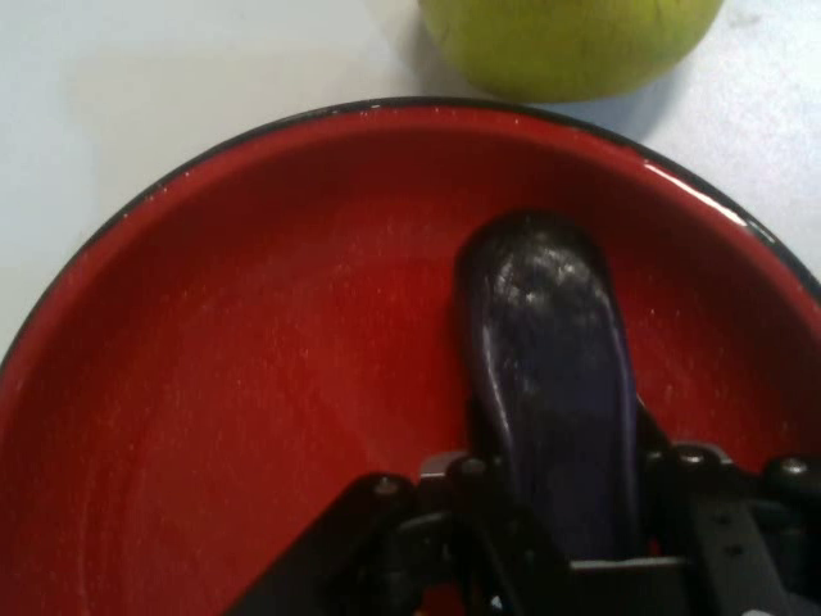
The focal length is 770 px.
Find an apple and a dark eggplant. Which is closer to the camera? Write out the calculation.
Apple: at (522, 50), depth: about 18.6 cm
Dark eggplant: at (536, 311), depth: about 16.5 cm
Compare the depths: 16.5 < 18.6
Closer: dark eggplant
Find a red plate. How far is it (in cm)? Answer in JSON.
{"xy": [240, 352], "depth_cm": 23.2}
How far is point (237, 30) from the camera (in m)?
0.25
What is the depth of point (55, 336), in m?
0.21
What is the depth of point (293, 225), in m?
0.23
